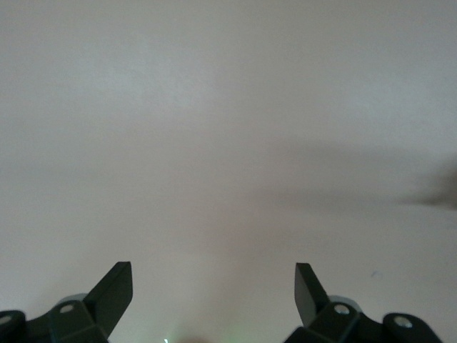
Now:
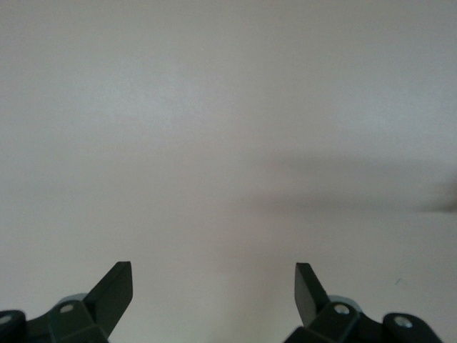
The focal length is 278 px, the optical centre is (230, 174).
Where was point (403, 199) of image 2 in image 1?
[384, 189]
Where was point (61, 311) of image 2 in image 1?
on the gripper
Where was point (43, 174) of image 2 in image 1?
[9, 150]
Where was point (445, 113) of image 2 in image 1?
[434, 99]
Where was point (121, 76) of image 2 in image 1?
[88, 47]
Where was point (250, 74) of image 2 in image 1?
[226, 50]
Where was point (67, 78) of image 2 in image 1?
[31, 48]
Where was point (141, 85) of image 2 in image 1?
[110, 58]
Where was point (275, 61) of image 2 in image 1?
[252, 36]
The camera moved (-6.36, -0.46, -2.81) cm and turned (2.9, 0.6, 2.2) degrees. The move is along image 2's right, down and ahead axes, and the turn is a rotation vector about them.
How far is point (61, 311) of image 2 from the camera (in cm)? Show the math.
Match in image 1: it moves with the camera, so can't triangulate
Depth ≈ 10.3 cm
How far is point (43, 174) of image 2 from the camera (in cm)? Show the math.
Match in image 1: (9, 150)
Lens distortion: small
With the camera's turn undone = (9, 150) rotated by (-2.9, -0.6, -2.2) degrees = (4, 173)
Parallax in x = 4 - 43 = -39 px
Pixels from centre = 4 - 230 = -226 px
Depth = (focal length * move right - pixels from centre * move ahead) / parallax = (278 * (-6.36) - (-226) * (-2.81)) / (-39) = (-1768.08 - 635.06) / (-39) = -2403.14 / (-39) = 61.6 cm
